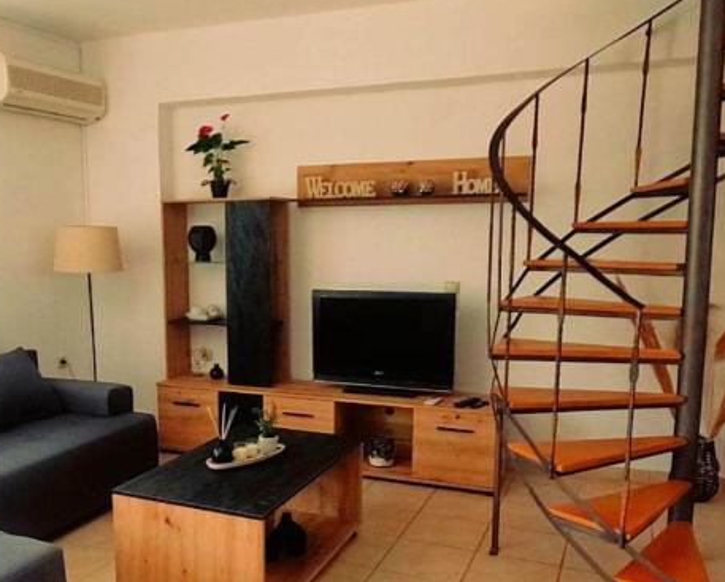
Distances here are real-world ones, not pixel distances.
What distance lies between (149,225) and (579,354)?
2824 millimetres

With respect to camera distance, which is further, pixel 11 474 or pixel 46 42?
pixel 46 42

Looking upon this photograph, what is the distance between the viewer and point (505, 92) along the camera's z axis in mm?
3945

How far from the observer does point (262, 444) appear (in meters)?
2.72

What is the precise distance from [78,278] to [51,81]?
1335mm

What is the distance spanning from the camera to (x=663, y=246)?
12.9 ft

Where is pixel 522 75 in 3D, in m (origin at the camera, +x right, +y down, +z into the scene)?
(0.82, -1.16, 3.83)

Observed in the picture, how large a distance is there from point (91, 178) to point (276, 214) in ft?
4.73

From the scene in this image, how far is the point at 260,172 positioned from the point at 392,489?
2095mm

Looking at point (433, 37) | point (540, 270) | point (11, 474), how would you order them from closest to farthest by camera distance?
point (11, 474) → point (540, 270) → point (433, 37)

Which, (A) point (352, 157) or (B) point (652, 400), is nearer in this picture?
(B) point (652, 400)

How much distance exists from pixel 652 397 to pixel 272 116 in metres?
2.68

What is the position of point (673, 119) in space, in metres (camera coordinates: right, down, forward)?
(1.53, -0.87, 3.75)

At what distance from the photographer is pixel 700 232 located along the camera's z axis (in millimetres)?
3042

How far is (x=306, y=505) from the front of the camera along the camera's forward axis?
3.21 m

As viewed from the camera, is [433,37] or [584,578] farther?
[433,37]

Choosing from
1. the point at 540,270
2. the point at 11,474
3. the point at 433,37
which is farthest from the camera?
the point at 433,37

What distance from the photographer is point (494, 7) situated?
3.77 m

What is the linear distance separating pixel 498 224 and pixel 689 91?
1.10m

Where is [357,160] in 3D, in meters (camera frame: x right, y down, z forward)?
(-0.06, -0.79, 4.17)

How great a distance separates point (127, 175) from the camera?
14.5 ft

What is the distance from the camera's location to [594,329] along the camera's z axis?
3977mm

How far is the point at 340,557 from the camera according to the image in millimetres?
2949
